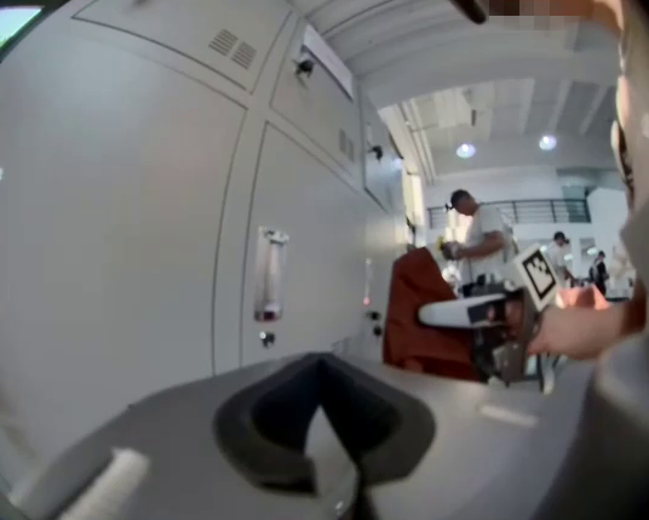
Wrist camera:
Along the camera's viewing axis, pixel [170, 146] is 12 cm out.
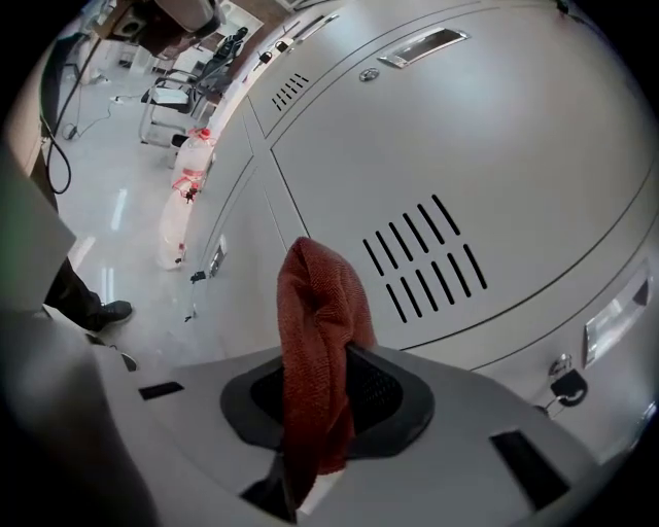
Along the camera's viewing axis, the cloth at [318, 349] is 8 cm out.
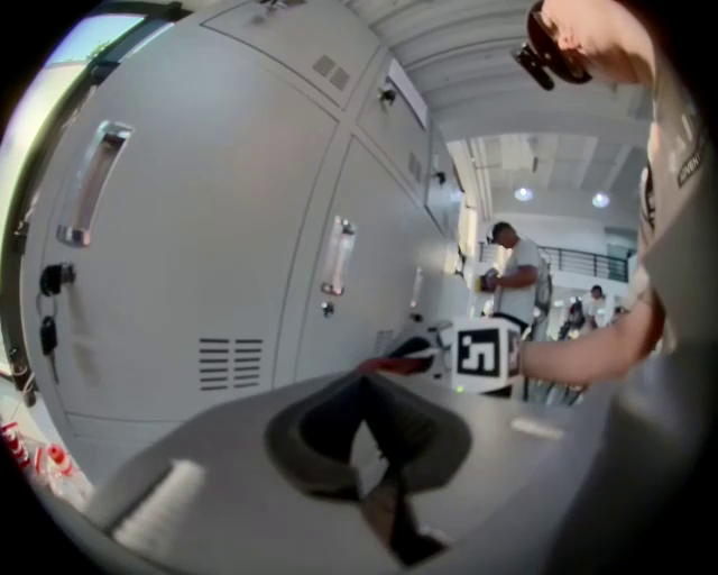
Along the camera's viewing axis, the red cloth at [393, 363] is 24 cm out.
